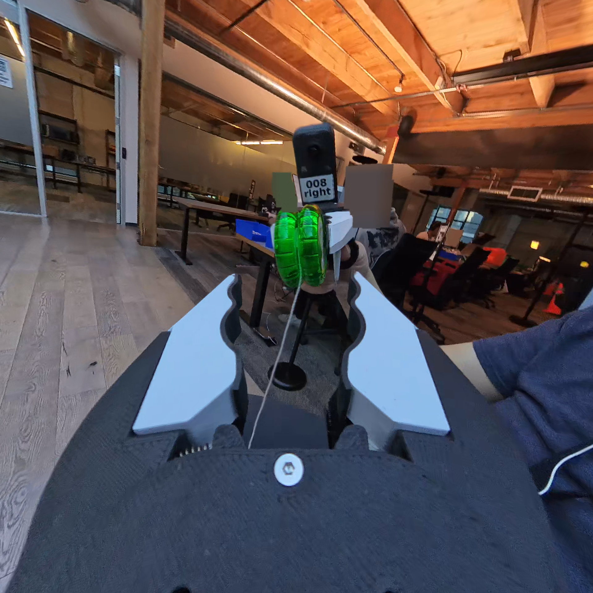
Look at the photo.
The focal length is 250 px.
Estimate the real-world distance between the spot at (492,252) and the yoyo at (301,247). Give it in meters. Tell me briefly.
Approximately 5.88 m.
Estimate the real-world distance between the spot at (65,105) and the spot at (140,37). Give it in meters. Tell me briefly.
Approximately 2.13 m.
Estimate the real-world distance between the spot at (573,521) and the spot at (380,36). Give it in meters. Tell me briefly.
Approximately 5.18 m.
